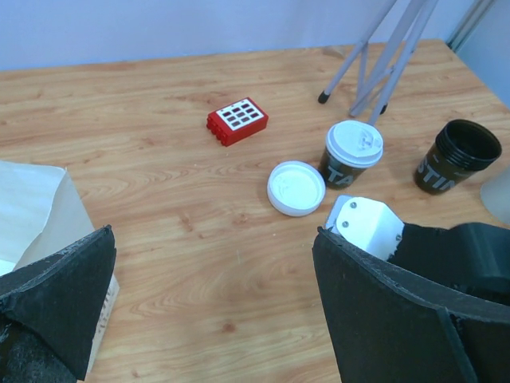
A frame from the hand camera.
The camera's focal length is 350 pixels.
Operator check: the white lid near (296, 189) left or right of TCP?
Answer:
right
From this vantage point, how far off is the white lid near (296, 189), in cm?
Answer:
approximately 57.0 centimeters
